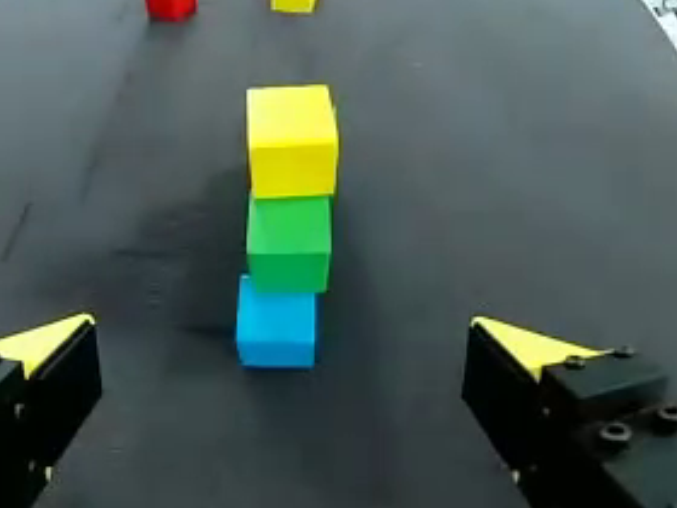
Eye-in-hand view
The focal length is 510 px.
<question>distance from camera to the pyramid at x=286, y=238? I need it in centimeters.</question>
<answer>Roughly 18.6 cm.</answer>
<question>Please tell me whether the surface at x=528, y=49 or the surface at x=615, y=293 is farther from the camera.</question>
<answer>The surface at x=528, y=49.</answer>
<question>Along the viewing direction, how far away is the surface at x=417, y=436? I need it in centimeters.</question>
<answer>Roughly 20.7 cm.</answer>
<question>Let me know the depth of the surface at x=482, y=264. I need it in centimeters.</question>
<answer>Roughly 25.3 cm.</answer>
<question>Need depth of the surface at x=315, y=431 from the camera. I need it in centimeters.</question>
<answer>Roughly 20.6 cm.</answer>
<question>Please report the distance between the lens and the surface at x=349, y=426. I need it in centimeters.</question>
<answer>Roughly 20.8 cm.</answer>
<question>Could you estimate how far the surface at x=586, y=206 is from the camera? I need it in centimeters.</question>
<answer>Roughly 27.5 cm.</answer>
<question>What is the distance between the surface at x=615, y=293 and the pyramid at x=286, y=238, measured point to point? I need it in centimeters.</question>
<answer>Roughly 18.0 cm.</answer>
